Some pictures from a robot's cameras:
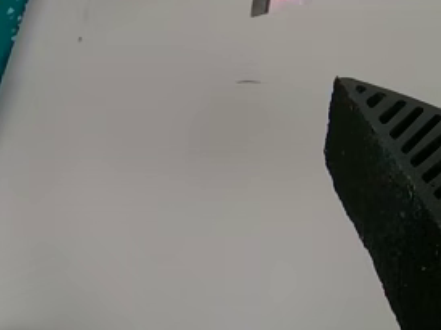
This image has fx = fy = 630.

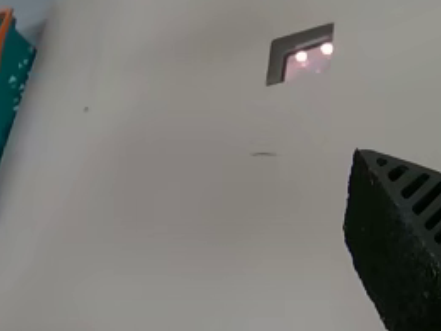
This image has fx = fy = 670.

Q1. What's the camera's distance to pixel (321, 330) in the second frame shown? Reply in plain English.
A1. The scene depth at pixel (321, 330) in the second frame shown is 45.8 cm.

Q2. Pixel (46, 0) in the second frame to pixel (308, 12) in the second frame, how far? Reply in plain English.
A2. Between pixel (46, 0) in the second frame and pixel (308, 12) in the second frame, the distance is 52.8 cm.

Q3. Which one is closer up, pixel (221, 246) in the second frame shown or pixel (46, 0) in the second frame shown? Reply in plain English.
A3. Comparing pixel (221, 246) in the second frame shown with pixel (46, 0) in the second frame shown, the nearer to the camera is pixel (221, 246) in the second frame shown.

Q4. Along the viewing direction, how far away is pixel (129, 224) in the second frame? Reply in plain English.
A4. The distance from the camera to pixel (129, 224) in the second frame is 60.8 cm.

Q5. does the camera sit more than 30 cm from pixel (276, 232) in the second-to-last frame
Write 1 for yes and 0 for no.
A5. 1

